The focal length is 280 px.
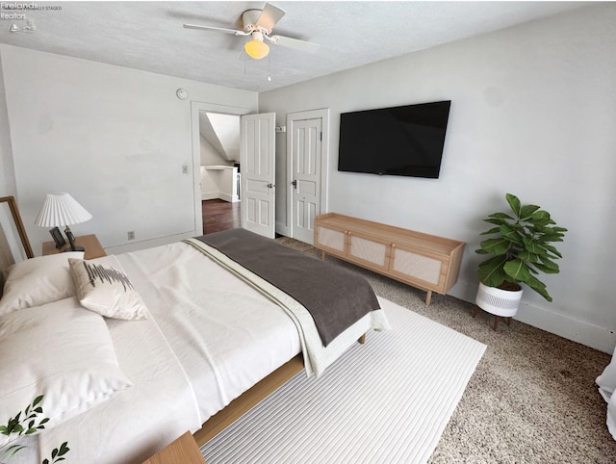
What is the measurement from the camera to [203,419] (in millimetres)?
1164

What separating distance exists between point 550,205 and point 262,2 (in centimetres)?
271

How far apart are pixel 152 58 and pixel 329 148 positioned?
7.57 ft

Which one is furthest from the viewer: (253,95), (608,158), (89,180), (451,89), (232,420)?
(253,95)

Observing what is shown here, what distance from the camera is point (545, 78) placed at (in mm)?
2205

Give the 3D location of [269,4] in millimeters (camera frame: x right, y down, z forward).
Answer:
(-246, -1439, 1776)

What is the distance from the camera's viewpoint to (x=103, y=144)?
347 centimetres

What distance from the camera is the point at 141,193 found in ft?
12.7

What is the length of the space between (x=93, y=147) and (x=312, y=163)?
2760 mm

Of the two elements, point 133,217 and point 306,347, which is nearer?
point 306,347

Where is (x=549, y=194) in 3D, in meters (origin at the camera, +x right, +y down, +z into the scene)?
(1.96, -0.30, 2.29)

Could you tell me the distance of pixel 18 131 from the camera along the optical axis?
293 cm

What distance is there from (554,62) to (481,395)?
8.17 ft

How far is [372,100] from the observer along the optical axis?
3.32m

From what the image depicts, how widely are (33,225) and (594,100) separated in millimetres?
5330

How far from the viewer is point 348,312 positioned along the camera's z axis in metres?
1.78

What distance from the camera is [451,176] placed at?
281 cm

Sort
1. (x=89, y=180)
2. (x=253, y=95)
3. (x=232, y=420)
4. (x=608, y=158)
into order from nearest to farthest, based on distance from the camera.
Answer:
1. (x=232, y=420)
2. (x=608, y=158)
3. (x=89, y=180)
4. (x=253, y=95)

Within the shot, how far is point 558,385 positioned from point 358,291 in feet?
4.72

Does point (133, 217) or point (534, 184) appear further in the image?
point (133, 217)

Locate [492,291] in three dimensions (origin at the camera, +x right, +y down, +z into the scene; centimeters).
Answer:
(154, 49, 234)

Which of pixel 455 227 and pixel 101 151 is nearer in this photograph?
pixel 455 227

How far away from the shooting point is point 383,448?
4.71 feet
